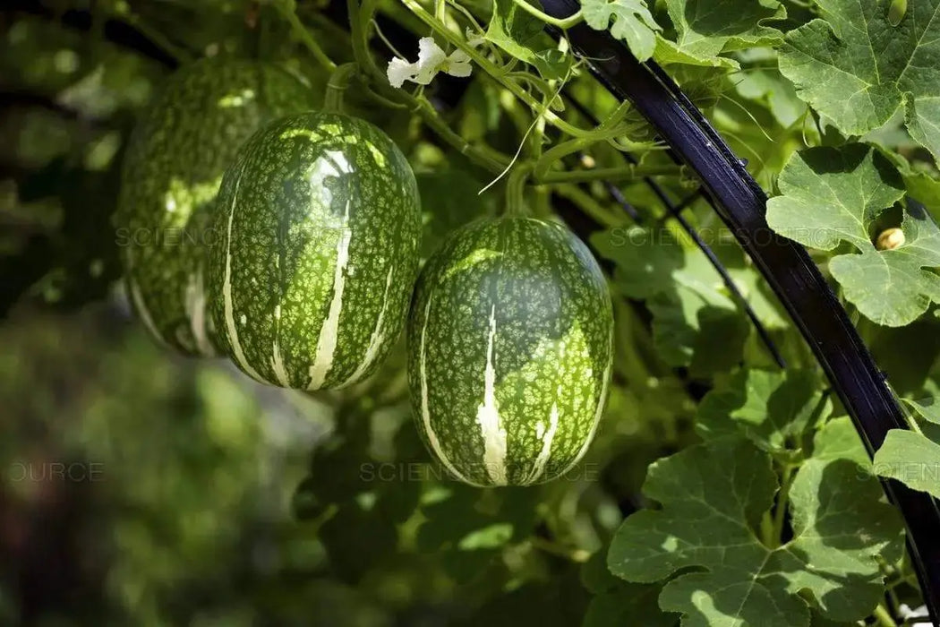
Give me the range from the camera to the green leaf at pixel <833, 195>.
1.23 meters.
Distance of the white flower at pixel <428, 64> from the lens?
1.29 meters.
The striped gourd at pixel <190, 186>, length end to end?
0.25 meters.
